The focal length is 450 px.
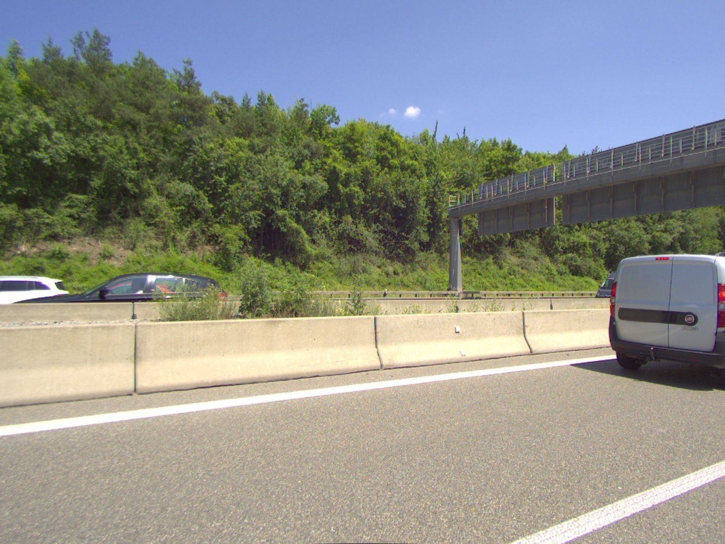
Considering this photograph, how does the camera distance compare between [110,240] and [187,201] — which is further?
[187,201]

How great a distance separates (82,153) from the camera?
31817 mm

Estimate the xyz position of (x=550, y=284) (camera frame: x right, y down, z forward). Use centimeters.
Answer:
(1981, 126, 4658)

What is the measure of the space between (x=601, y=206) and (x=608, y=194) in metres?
0.79

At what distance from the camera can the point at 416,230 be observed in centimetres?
4195

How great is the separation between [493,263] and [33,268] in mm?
38488

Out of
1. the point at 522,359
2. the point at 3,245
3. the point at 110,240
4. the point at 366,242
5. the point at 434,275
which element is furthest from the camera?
the point at 434,275

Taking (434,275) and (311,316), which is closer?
(311,316)

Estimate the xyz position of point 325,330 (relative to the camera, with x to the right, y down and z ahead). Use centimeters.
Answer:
(-57, 87, 691)

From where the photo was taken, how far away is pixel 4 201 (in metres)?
27.8

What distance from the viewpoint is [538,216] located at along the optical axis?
30.5 metres

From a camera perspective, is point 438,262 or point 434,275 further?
point 438,262

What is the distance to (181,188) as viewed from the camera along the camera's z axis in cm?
3367

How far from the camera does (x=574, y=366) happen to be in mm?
7522

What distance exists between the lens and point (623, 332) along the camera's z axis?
6.72 metres

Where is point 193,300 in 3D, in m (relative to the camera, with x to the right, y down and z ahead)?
(-2.75, 0.44, 7.30)

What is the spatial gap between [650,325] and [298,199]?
109 ft

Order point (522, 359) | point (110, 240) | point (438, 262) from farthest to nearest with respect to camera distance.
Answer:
point (438, 262)
point (110, 240)
point (522, 359)

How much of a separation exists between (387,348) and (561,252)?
165 ft

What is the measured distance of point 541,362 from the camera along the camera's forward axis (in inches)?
307

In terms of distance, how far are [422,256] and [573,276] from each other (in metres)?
18.7

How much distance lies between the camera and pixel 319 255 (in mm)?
36940

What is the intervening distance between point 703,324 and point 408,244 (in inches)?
1525
